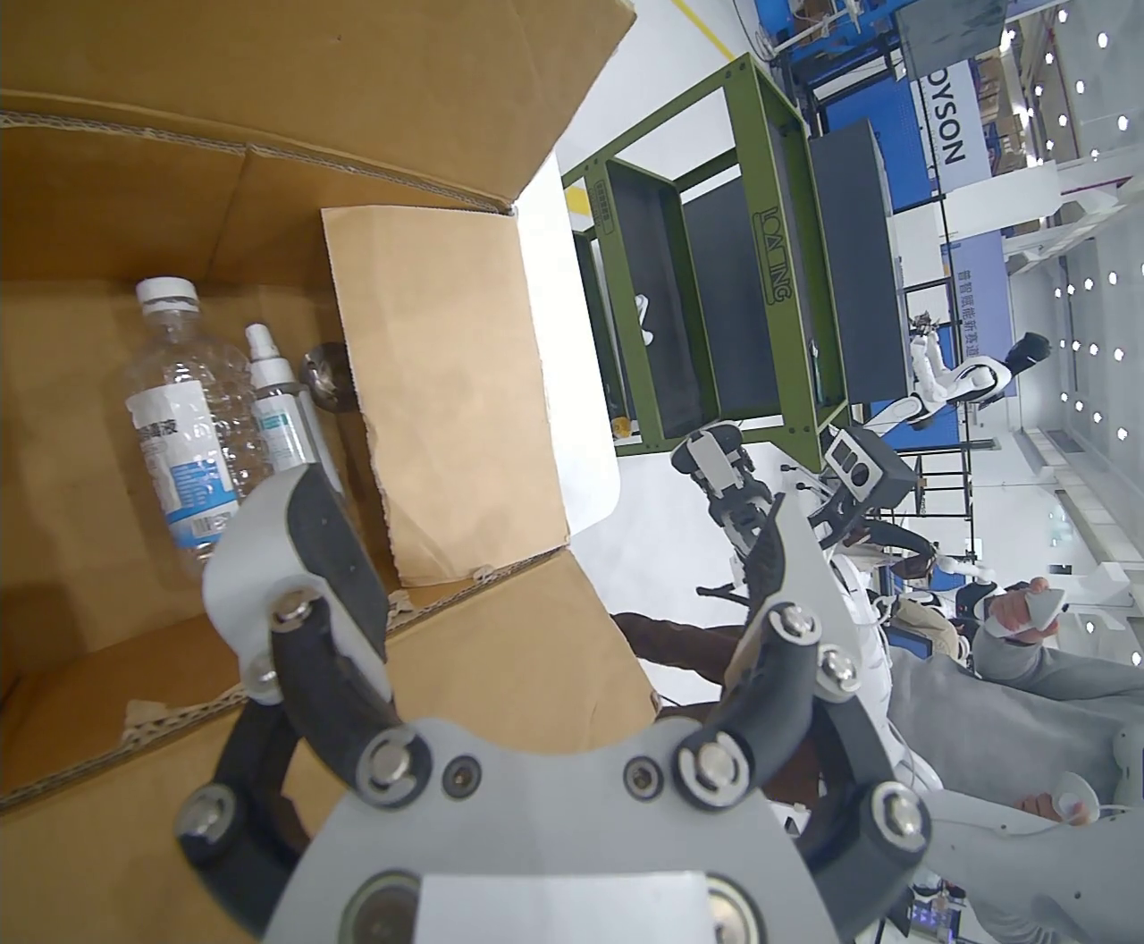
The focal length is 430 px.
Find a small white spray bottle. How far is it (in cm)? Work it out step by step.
Location: (278, 412)
Opposite edges: (258, 423), (310, 404)
Size in the image = sqrt((310 - 258)**2 + (423 - 404)**2) = 55 px
Physical size ~ 3.4 cm
Depth = focal length * physical size / size in the image = 430 * 3.4 / 55 = 26.6 cm
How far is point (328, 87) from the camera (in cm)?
16.8
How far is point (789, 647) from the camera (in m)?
0.08
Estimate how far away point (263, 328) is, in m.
0.28
